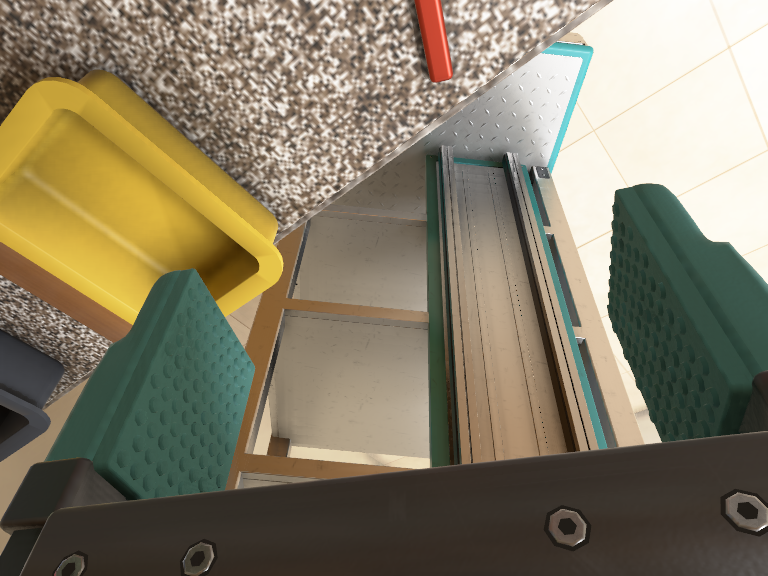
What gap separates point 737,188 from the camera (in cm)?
135.1

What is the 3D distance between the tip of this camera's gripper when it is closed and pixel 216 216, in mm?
185

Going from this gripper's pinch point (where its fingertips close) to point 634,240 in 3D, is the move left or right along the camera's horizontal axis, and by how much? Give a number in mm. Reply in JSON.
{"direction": "right", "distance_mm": 43}

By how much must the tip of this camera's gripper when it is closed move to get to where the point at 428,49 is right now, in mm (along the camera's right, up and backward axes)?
(16, 116, -128)

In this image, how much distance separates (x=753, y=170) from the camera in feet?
4.314

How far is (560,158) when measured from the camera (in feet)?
4.325

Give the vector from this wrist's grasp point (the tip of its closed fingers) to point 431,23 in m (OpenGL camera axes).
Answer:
(0.016, 0.125, -0.120)

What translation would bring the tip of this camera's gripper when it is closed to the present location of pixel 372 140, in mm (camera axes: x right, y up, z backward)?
(-12, 83, -168)

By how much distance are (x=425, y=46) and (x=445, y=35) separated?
1.1 cm

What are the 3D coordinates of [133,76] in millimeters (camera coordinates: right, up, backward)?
(-132, 111, -281)

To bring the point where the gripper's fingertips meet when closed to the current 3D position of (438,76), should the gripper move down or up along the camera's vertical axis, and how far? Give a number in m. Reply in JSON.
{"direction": "up", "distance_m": 0.107}

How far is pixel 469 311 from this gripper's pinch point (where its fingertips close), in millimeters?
701

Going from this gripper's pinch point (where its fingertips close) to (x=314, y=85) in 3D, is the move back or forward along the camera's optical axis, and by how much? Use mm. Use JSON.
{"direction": "forward", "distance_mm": 149}

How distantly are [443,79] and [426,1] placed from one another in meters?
0.037

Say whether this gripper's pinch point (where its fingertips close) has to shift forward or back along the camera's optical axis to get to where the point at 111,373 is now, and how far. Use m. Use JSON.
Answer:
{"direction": "back", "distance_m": 0.028}

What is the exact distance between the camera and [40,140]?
29.9cm

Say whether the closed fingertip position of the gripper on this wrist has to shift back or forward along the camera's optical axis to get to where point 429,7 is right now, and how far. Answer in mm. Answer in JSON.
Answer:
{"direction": "forward", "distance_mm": 115}

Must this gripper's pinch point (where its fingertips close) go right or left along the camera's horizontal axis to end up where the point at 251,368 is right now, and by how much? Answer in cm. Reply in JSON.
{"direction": "left", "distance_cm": 4.2}

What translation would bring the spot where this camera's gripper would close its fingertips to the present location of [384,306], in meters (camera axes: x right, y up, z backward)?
(-0.005, -0.039, -1.011)
